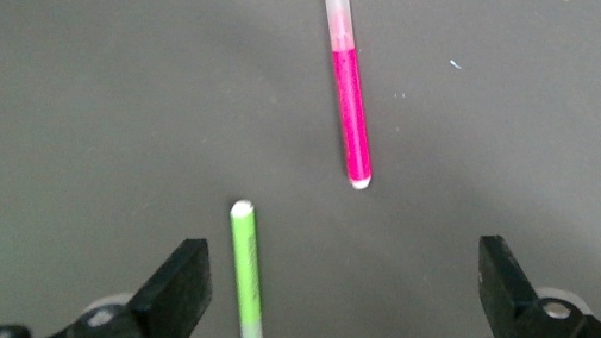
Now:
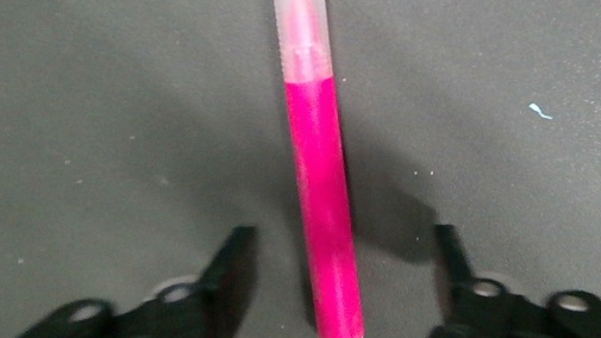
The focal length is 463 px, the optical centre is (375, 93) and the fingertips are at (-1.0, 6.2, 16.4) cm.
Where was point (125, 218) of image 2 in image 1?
[255, 119]
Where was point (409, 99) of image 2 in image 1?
[392, 58]
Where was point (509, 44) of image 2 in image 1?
[440, 32]
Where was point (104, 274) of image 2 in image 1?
[246, 149]
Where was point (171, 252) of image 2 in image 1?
[277, 136]
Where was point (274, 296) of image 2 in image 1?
[326, 159]
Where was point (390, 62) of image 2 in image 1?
[382, 41]
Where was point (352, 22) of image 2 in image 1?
[363, 21]
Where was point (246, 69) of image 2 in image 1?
[313, 44]
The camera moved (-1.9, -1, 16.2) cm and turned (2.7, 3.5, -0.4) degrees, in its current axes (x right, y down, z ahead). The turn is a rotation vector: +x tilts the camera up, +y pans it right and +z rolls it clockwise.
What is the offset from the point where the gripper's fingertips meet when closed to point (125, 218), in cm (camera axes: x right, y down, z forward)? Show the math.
In image 1: (255, 119)
Lens distortion: small
Corrected for the turn = (255, 119) rotated by (-2.7, -3.5, 0.4) degrees = (224, 141)
Disparity in x = 224 − 125 = 99 px
Pixels from centre = 224 − 375 = -151 px
Depth = (focal length × move right − pixels from centre × move ahead) ÷ disparity = (463 × (-1.9) − (-151) × 16.2) ÷ 99 = (-879.7 − (-2446.2)) ÷ 99 = 1566.5 ÷ 99 = 15.8 cm
Right of the camera = (x − centre x) × depth ÷ focal length = (125 − 375) × 15.8 ÷ 463 = -8.5 cm
Down from the camera = (y − centre y) × depth ÷ focal length = (218 − 93) × 15.8 ÷ 463 = 4.3 cm
From the fingertips = (right, down, depth) − fingertips = (-8.5, 4.3, 15.8) − (-1.0, 6.2, 16.4) = (-7.5, -1.9, -0.6) cm
Between the fingers? no
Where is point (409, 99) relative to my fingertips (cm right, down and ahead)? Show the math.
In image 1: (392, 58)
Lens distortion: small
Corrected for the turn = (392, 58) rotated by (-2.7, -3.5, 0.4) degrees = (364, 80)
Disparity in x = 364 − 409 = -45 px
Pixels from centre = 364 − 375 = -11 px
Depth = (focal length × move right − pixels from centre × move ahead) ÷ disparity = (463 × (-1.9) − (-11) × 16.2) ÷ (-45) = (-879.7 − (-178.2)) ÷ (-45) = -701.5 ÷ (-45) = 15.6 cm
Right of the camera = (x − centre x) × depth ÷ focal length = (409 − 375) × 15.6 ÷ 463 = 1.1 cm
Down from the camera = (y − centre y) × depth ÷ focal length = (99 − 93) × 15.6 ÷ 463 = 0.2 cm
From the fingertips = (right, down, depth) − fingertips = (1.1, 0.2, 15.6) − (-1.0, 6.2, 16.4) = (2.1, -6.0, -0.8) cm
Between the fingers? no
